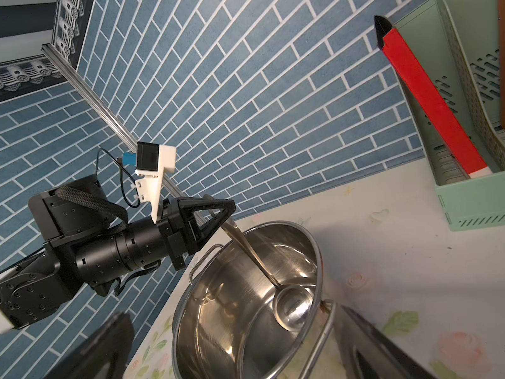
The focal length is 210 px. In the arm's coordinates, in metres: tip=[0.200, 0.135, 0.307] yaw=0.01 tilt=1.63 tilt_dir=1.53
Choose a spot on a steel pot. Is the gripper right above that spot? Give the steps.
Steel pot: at (231, 341)
Where the gripper would land: below the picture
Error right in the picture ≈ -0.195 m
Error up in the picture ≈ 0.224 m
Picture right, in the arm's axes = (cos(yaw), sin(yaw)) = (cos(0.01), sin(0.01)) = (1.000, 0.010)
Picture up, in the arm's axes = (-sin(yaw), cos(yaw)) = (-0.010, 1.000)
Move = error right · picture right + error up · picture up = -0.195 · (1.000, 0.010) + 0.224 · (-0.010, 1.000) = (-0.197, 0.222) m
Target = tip + move = (0.200, 0.135) + (-0.197, 0.222) = (0.003, 0.357) m
Length of the move = √((-0.197)² + 0.222²) = 0.297 m
Lined up (within 0.02 m)? 0.297 ≥ 0.02, so no
